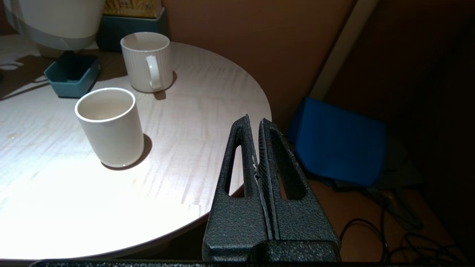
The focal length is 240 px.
To push the cream-white kettle off the nearer of the photo's left and right edges, which side of it do I poke, right or left? right
Moving leftward in the image from the cream-white kettle, is the gripper heading away from or toward the handle? away from
For a person standing where the camera is and facing the same way, which hand, left or right, is farther from the handle? right
After the wrist spins the camera 360 degrees about its viewing axis, where does the smooth white cup appear, left or right? left
